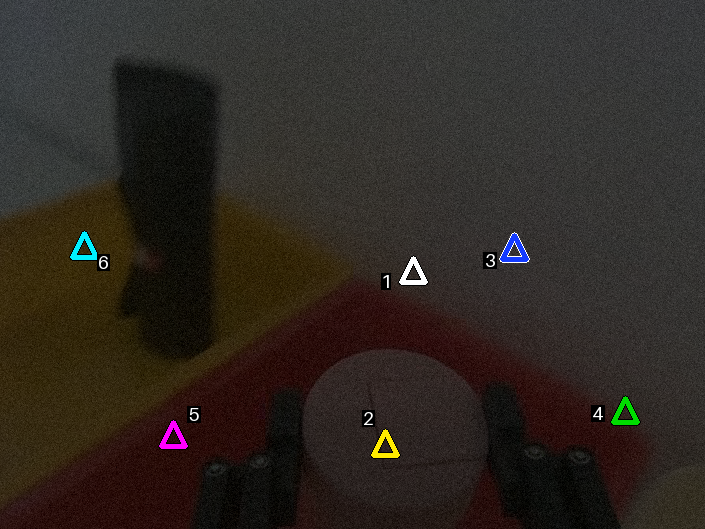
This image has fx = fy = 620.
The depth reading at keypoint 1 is 0.382 m.
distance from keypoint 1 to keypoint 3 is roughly 0.071 m
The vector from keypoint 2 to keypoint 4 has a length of 0.225 m.
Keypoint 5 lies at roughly 0.258 m from the camera.
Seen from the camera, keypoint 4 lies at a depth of 0.326 m.
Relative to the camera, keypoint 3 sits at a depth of 0.334 m.
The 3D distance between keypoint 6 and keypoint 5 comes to 0.190 m.
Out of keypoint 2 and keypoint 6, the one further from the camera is keypoint 6.
